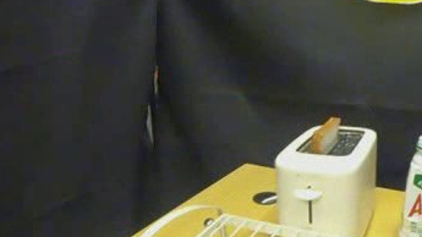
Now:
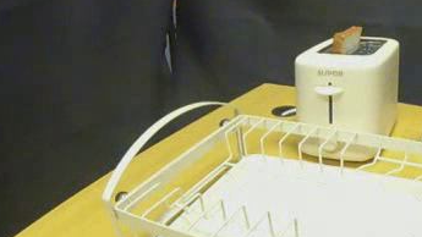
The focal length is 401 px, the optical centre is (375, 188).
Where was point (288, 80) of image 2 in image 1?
[268, 163]
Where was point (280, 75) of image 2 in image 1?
[260, 155]
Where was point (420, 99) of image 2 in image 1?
[397, 186]
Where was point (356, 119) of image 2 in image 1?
[335, 221]
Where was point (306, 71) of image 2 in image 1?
[286, 173]
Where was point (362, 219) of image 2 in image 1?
out of view
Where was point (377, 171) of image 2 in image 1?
out of view
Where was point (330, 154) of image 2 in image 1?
out of view
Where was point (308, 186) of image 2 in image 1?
out of view
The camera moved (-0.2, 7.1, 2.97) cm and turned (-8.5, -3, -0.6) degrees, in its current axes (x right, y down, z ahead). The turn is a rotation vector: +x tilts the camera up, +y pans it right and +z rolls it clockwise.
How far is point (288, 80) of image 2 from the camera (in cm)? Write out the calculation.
Match in image 1: (268, 163)
Lens distortion: too large to triangulate
Depth by eye: about 96.5 cm
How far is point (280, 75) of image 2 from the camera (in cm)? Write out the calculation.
Match in image 1: (260, 155)
Lens distortion: too large to triangulate
Depth by eye: about 96.1 cm
